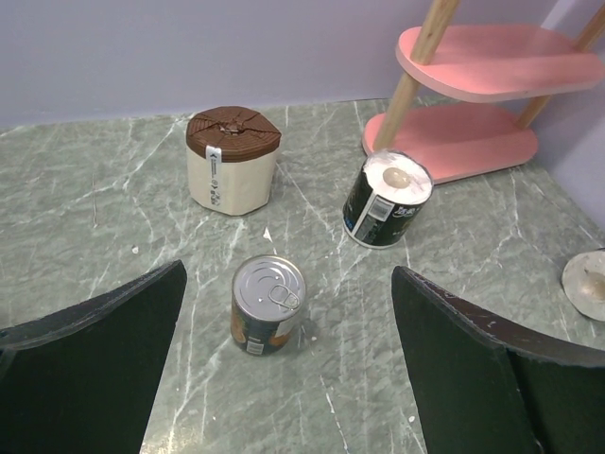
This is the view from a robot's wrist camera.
### If the black-printed roll is going to bump into the brown lid by moving sideways, it has to move which way in the picture, left or right?
left

### If someone looked at this image through the back of the sheet, on which side of the brown lid would they see the black-printed roll, right or left?
left

